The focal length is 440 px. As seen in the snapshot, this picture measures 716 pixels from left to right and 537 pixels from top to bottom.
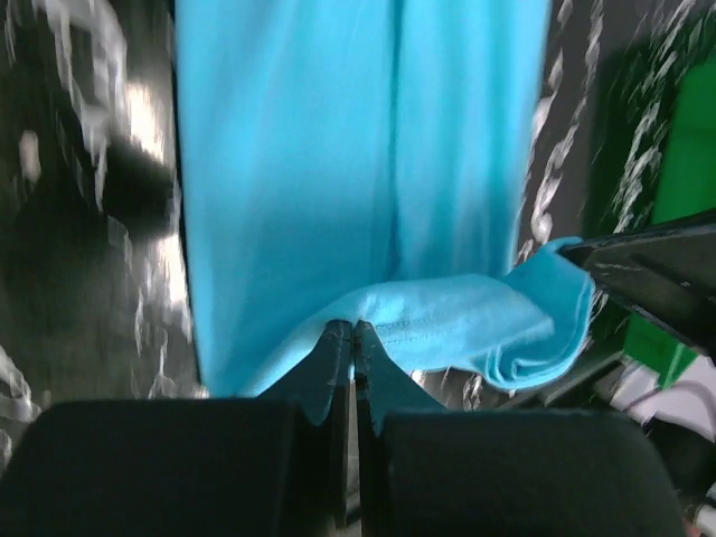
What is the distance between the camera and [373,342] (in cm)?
11.5

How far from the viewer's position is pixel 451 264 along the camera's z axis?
10.09 inches

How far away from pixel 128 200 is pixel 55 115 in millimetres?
34

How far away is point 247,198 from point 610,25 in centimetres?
26.6

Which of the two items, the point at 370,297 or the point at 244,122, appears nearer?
the point at 244,122

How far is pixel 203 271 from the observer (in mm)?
184

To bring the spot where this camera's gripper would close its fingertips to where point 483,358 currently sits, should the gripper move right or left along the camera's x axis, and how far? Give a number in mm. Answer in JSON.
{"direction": "right", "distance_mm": 62}

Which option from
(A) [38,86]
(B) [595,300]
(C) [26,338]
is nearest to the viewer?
(A) [38,86]

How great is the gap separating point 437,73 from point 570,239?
112 millimetres

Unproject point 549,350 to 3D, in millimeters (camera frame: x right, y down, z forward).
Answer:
(91, 37, 208)

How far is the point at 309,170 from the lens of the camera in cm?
19.1

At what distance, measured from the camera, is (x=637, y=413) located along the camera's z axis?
0.619 metres

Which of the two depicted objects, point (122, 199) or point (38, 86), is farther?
point (122, 199)

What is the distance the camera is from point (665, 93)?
0.359 m

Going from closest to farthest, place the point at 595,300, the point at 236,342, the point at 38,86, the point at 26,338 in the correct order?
1. the point at 38,86
2. the point at 26,338
3. the point at 236,342
4. the point at 595,300

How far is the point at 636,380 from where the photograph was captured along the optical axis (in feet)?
2.000

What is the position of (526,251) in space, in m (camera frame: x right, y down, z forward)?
(0.127, -0.016, 0.330)

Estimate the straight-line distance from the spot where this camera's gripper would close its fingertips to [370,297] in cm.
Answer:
4.4

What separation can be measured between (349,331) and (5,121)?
122 mm

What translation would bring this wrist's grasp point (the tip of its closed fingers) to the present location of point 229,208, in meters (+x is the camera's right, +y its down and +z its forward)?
(-0.051, -0.046, 0.030)

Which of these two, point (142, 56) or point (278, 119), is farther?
point (278, 119)

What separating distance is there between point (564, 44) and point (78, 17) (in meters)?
0.255

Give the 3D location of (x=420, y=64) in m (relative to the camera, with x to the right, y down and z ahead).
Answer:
(0.028, -0.097, 0.202)

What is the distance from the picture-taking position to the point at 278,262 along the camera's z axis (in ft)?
0.656

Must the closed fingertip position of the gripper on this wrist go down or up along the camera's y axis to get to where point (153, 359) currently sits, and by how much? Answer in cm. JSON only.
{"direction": "down", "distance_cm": 1.9}

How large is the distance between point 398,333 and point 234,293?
0.248ft

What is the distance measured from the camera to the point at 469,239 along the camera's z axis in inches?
10.30
